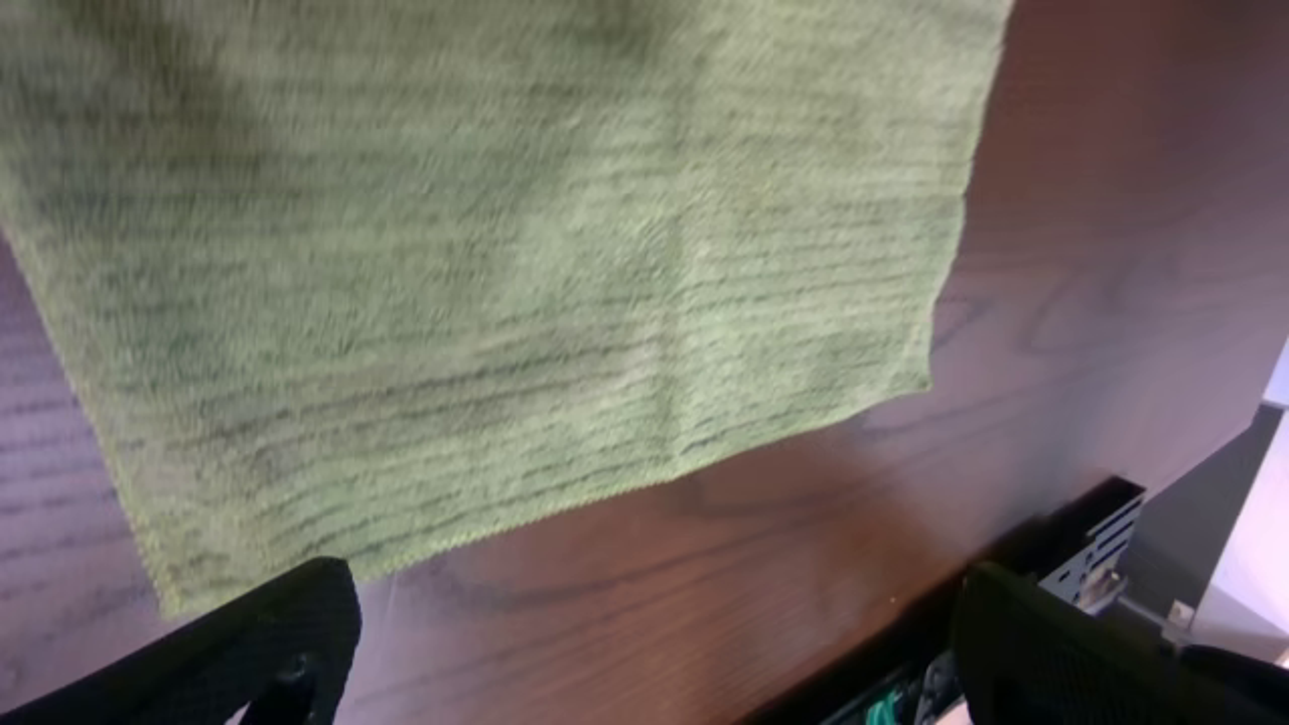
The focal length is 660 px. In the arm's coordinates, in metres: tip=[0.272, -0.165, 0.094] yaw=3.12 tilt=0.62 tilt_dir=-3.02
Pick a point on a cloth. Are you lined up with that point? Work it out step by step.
Cloth: at (472, 254)
Going straight down, the gripper lands at: (419, 367)
Error right in the picture ≈ 0.017 m
Error up in the picture ≈ 0.028 m
Picture right, in the arm's axes = (cos(yaw), sin(yaw)) = (cos(3.12), sin(3.12)) = (-1.000, 0.022)
Picture up, in the arm's axes = (-sin(yaw), cos(yaw)) = (-0.022, -1.000)
Move = error right * picture right + error up * picture up = 0.017 * (-1.000, 0.022) + 0.028 * (-0.022, -1.000) = (-0.018, -0.028) m
New position = tip + move = (0.272, -0.165) + (-0.018, -0.028) = (0.254, -0.193) m
Distance to move = sqrt((-0.018)^2 + (-0.028)^2) = 0.033 m
Lined up (within 0.02 m)? 0.033 >= 0.02, so no
